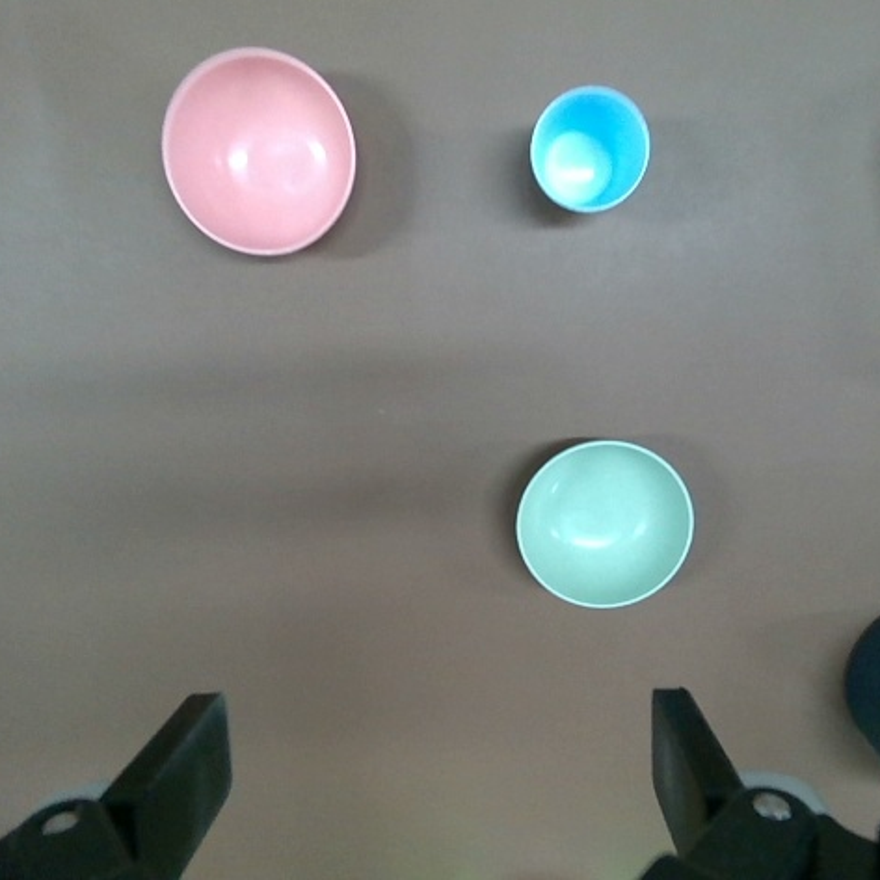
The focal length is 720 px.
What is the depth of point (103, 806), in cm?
11.1
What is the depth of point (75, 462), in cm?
60.1
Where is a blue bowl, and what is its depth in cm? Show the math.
Location: (590, 140)
Edge pixels: (590, 86), (590, 211)
Apparent size = 211 - 86 = 125 px
Physical size ≈ 8.4 cm
Depth = focal length × physical size / apparent size = 720 × 8.4 / 125 = 48.4 cm
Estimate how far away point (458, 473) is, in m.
0.595
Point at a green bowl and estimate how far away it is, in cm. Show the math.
Location: (603, 527)
Edge pixels: (518, 524), (693, 524)
Apparent size = 693 - 518 = 175 px
Physical size ≈ 13.7 cm
Depth = focal length × physical size / apparent size = 720 × 13.7 / 175 = 56.4 cm
